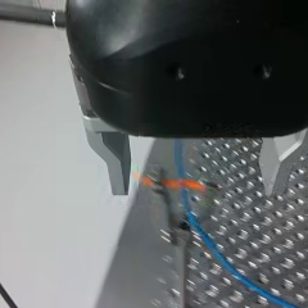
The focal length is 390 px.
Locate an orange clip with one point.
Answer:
(175, 185)

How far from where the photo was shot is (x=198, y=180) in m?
0.404

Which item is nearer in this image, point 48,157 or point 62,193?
point 62,193

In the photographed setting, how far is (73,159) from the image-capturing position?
0.455 meters

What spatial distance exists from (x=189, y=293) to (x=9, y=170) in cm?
25.0

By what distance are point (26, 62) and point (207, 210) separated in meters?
0.391

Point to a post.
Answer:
(178, 256)

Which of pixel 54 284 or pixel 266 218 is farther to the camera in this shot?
pixel 266 218

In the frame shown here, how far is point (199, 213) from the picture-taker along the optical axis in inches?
14.74

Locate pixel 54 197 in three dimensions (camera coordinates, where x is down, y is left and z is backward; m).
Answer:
(0.046, 0.105, -0.415)

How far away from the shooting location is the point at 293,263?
336mm

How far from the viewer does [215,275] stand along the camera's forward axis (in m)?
0.331

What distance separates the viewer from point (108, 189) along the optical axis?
1.369ft

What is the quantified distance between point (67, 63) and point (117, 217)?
1.033 feet

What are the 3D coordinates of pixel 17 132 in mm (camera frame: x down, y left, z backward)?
(-26, 169, -492)

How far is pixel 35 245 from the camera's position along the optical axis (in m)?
0.372

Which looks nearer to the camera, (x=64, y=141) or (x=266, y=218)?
(x=266, y=218)

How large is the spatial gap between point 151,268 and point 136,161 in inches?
5.49

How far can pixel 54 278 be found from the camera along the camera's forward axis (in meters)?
0.345
